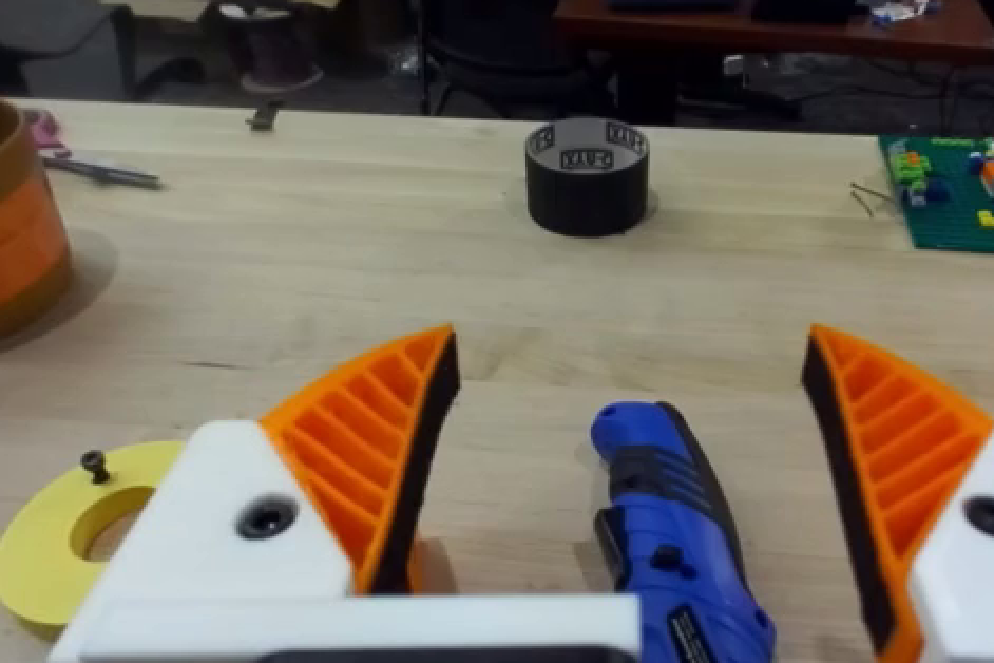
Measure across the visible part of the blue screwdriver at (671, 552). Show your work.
Real size ≈ 5.2 cm
Edge pixels: (608, 571), (735, 533)
Size in the image = √((735 - 608)² + (571 - 533)²) = 133 px
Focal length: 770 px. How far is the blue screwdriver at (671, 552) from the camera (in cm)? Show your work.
Depth = focal length × real size / size in the image = 770 × 5.2 / 133 = 30.1 cm
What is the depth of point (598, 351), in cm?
43.2
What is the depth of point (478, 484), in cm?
35.7
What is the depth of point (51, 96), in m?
1.392
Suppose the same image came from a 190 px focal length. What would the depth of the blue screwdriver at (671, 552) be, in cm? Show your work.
Depth = focal length × real size / size in the image = 190 × 5.2 / 133 = 7.4 cm
